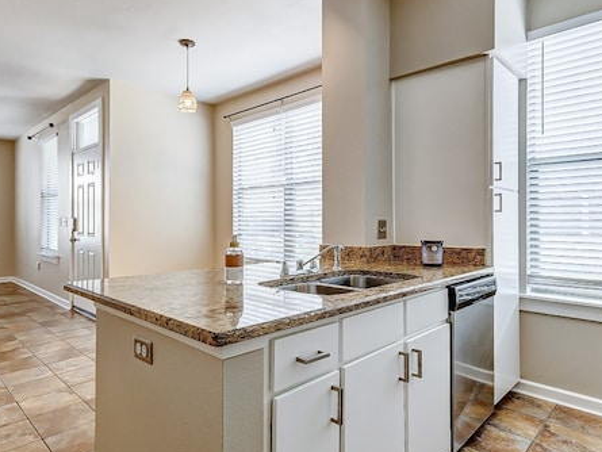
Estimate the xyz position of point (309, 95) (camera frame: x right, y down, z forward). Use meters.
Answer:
(0.07, -1.33, 4.04)

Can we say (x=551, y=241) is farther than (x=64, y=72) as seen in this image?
No

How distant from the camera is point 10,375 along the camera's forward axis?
119 inches

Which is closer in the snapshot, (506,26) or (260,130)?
(506,26)

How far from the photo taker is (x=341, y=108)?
2.76m

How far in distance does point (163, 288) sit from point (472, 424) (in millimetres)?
1773

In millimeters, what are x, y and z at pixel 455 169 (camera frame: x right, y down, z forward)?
(959, -354, 2574)

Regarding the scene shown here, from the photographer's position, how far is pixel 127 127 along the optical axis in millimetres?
4356

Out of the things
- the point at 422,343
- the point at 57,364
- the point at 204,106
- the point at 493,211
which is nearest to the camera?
the point at 422,343

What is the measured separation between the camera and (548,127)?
2.83 metres

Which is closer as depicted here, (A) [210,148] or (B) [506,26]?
(B) [506,26]

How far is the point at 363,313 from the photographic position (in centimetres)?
148

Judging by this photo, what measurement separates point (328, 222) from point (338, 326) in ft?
4.99

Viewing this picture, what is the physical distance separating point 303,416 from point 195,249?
4082 mm

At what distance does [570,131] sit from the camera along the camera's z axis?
275cm

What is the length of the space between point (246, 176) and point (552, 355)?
3.40 metres

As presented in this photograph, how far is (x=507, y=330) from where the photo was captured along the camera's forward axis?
105 inches

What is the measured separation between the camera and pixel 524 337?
288 centimetres

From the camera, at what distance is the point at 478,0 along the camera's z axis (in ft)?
8.01

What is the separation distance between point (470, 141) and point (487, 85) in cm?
33

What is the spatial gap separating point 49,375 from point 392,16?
3739 mm

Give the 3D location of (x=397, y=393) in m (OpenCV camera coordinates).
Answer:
(0.38, 0.67, 1.65)

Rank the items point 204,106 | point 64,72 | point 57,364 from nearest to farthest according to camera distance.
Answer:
point 57,364, point 64,72, point 204,106
